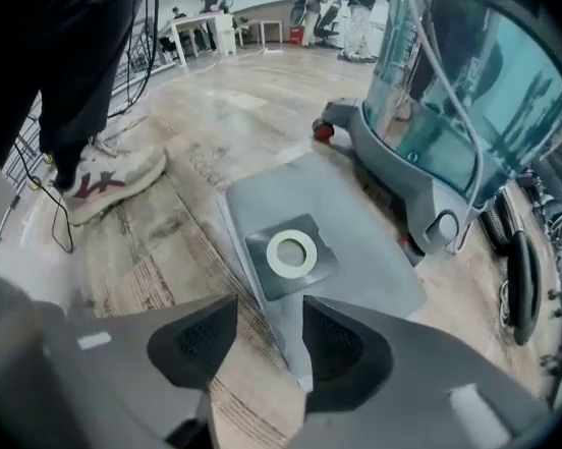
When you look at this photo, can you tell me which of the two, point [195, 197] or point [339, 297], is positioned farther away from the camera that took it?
Point [195, 197]

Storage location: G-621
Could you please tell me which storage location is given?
The storage location given is G-621.

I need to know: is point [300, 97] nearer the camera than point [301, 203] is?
Nope

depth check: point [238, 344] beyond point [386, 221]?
Nope

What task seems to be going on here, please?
The gripper seems to be about to pick up the flat grey bag-like item from the floor.

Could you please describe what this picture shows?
A gripper with two dark-tipped fingers is held above a flat grey bag-like item with a ring-shaped opening, lying on a wood-patterned floor near a person's shoe and a machine with a translucent blue-green body.

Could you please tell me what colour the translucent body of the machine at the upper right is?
It is blue-green.

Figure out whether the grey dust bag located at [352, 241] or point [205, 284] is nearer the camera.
Point [205, 284]

